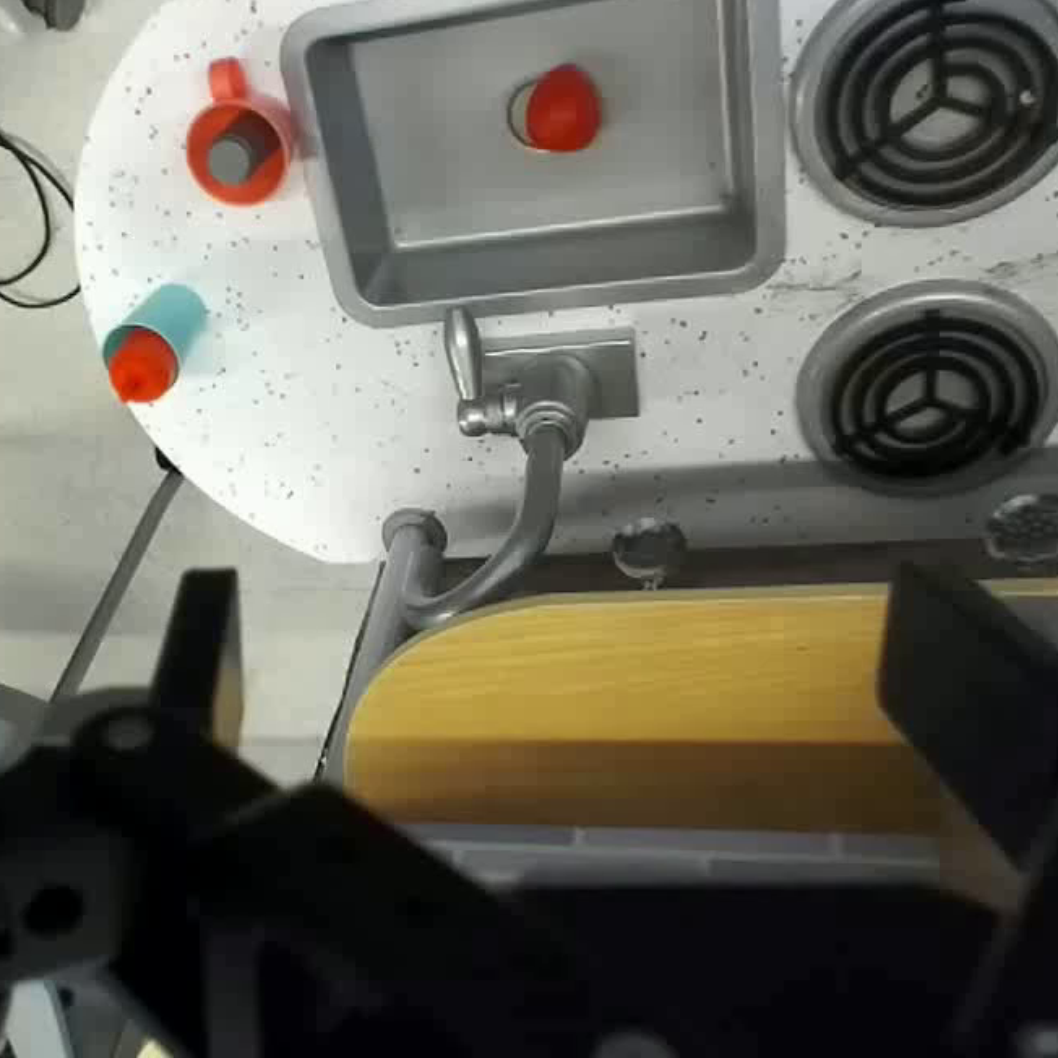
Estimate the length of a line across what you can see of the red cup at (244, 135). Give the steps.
Physical size ≈ 5.3 cm
Endpoints: (195, 119), (290, 150)
Size in pixels = sqrt((290 - 195)^2 + (150 - 119)^2) = 100 px
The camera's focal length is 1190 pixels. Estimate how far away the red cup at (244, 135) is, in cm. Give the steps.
Distance from the camera = focal length * physical size / size in pixels = 1190 * 5.3 / 100 = 63.1 cm
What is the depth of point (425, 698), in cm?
52.6
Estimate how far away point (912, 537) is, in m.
0.702
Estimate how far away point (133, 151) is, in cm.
68.9
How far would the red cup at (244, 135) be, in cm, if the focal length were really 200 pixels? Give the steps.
Distance from the camera = focal length * physical size / size in pixels = 200 * 5.3 / 100 = 10.6 cm
